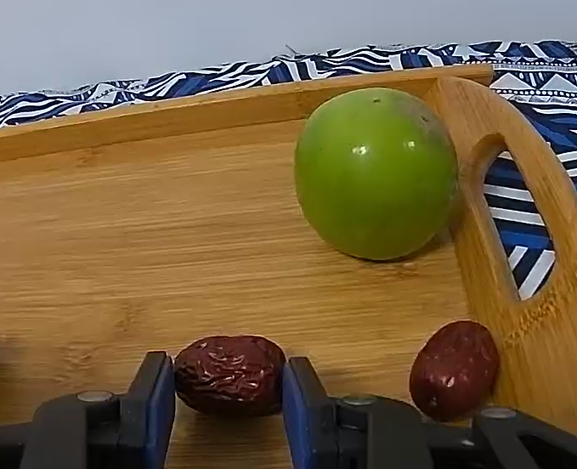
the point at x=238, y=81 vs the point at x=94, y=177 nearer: The point at x=94, y=177
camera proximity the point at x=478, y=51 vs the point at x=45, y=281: The point at x=45, y=281
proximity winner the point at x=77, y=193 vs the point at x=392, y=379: The point at x=392, y=379
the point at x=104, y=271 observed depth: 23.8 centimeters
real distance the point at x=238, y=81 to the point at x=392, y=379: 29.2 centimeters
